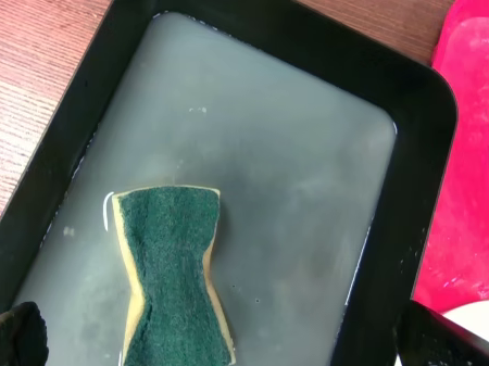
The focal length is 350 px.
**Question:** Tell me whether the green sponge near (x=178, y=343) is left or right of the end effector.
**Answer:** left

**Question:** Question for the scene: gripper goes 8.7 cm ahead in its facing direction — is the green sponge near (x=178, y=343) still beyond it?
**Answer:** no

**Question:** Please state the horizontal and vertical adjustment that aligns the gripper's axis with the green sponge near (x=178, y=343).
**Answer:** 1.8 cm left; 5.7 cm down

